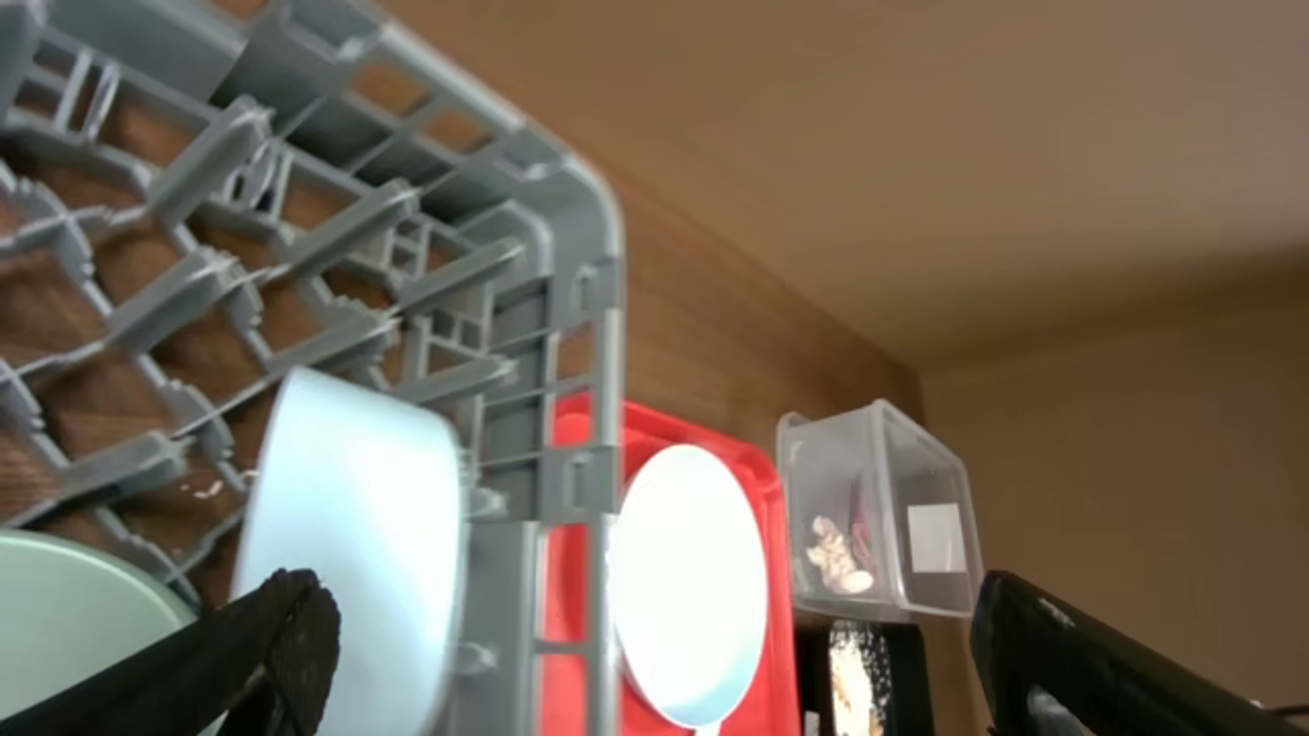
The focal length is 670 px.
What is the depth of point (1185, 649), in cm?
83.8
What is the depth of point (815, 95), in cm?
46.7
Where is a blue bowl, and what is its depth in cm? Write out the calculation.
Position in the image: (350, 553)
Edges: (242, 541), (463, 573)
Apparent span = sqrt((463 - 242)^2 + (573 - 541)^2) = 223 px
True span ≈ 5.2 cm
Distance from the camera = focal length * true span / apparent span = 670 * 5.2 / 223 = 15.6 cm
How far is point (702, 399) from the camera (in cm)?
55.2
